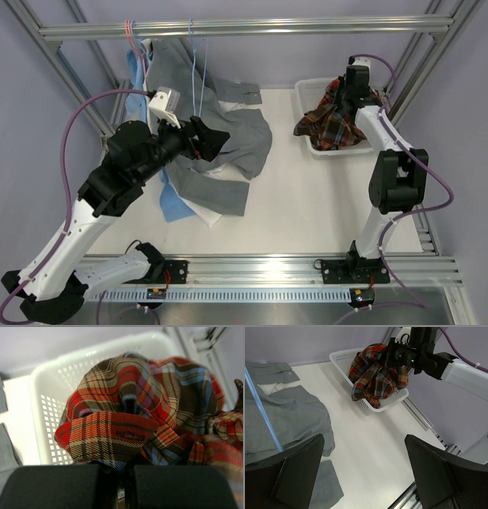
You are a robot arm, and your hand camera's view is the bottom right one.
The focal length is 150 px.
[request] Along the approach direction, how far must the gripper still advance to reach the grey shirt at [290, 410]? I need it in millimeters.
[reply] Depth-wise, along the approach, the grey shirt at [290, 410] lies in front of the fingers by 239 millimeters.
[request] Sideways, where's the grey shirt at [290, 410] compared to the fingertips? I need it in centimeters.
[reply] The sideways correction needed to align the end effector with the grey shirt at [290, 410] is 24.1 centimeters left.
